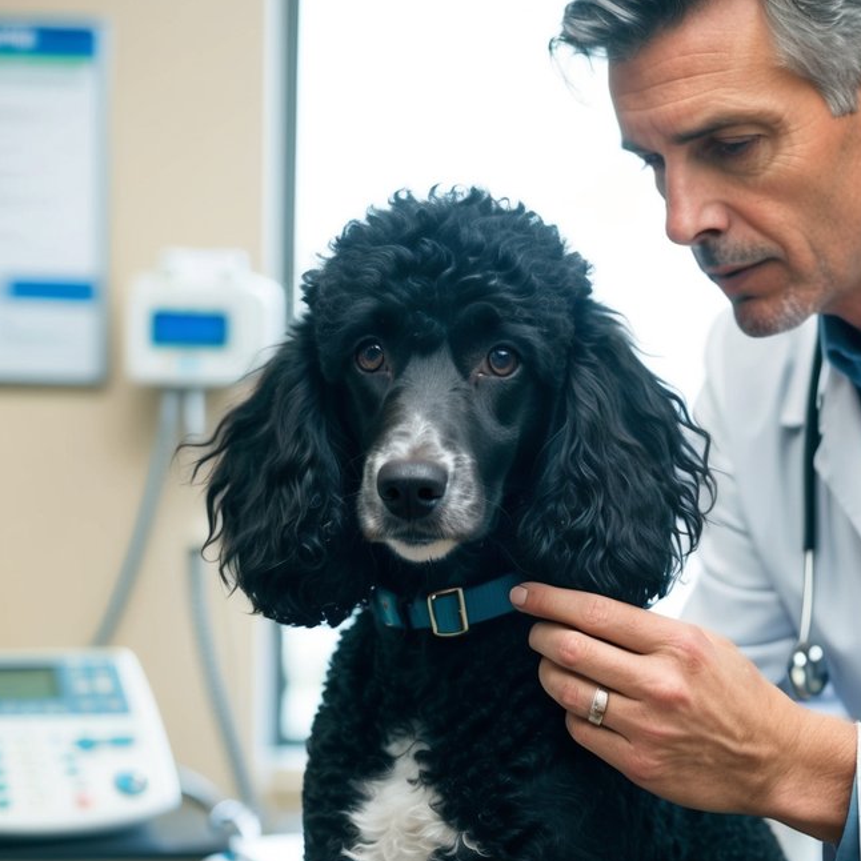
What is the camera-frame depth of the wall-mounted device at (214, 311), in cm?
260.0
